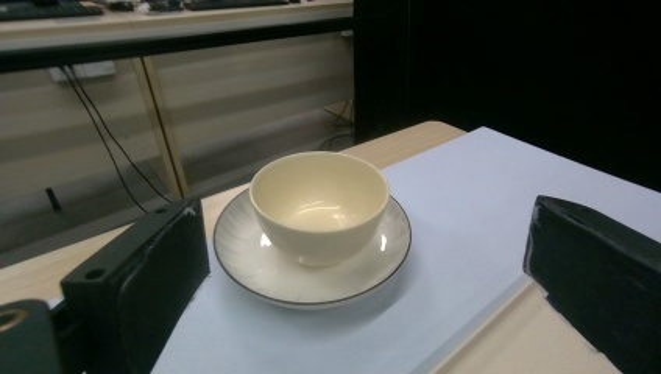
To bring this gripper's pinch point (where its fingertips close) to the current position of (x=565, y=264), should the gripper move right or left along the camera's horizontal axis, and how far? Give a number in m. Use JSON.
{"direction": "right", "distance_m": 0.045}

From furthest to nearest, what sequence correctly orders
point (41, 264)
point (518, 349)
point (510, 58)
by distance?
point (510, 58) > point (41, 264) > point (518, 349)

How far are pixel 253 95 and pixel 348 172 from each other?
1.258 meters

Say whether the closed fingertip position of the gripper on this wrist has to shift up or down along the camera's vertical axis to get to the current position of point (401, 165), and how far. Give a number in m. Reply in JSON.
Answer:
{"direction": "up", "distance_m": 0.036}

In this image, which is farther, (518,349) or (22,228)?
(22,228)

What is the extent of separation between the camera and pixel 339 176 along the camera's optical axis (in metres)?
0.340

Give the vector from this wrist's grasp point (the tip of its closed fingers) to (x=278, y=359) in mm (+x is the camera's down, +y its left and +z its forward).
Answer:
(116, 47, 128)

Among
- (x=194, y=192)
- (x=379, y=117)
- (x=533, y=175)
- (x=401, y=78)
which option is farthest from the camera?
(x=194, y=192)

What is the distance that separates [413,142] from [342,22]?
71.4cm

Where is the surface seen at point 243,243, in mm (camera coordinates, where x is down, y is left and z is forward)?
(54, 82, 321)

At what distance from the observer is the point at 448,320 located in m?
0.268

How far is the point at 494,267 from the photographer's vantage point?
31.2cm

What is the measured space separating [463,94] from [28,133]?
1.401 metres

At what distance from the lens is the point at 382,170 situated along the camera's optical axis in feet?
1.479

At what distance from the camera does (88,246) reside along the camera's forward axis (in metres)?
0.365

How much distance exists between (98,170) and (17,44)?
22.17 inches

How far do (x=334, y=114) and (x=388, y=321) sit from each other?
196.4 cm

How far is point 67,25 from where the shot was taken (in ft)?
3.234

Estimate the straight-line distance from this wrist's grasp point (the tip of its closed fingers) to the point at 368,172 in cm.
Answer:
20.6

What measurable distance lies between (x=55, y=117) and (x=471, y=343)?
1.362m

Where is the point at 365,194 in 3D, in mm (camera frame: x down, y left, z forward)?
(6, -33, 321)

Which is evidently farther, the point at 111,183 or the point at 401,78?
the point at 111,183

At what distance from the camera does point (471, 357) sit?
236 millimetres

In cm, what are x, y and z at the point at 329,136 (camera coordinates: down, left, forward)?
(-30.4, 0.6, 202.3)

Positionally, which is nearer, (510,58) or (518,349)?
(518,349)

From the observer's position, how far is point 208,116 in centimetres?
141.1

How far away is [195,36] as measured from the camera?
860 millimetres
